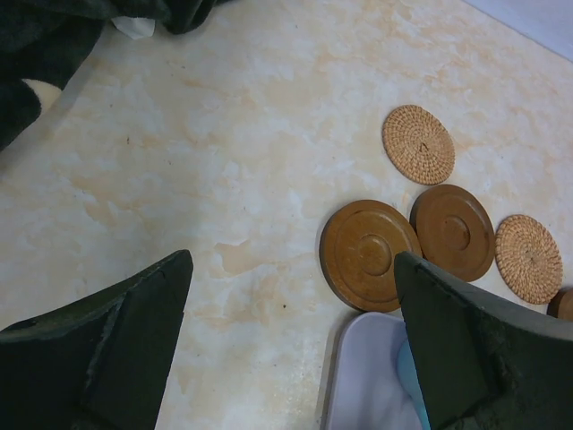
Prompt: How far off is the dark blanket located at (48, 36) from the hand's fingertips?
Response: 22.4 centimetres.

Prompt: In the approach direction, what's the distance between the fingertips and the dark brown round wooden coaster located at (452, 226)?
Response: 15.8 centimetres.

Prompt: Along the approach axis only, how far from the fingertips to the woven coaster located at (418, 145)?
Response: 23.7 centimetres.

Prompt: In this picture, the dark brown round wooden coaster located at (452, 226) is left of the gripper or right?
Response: Right.

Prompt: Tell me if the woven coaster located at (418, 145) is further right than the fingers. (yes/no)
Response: Yes.

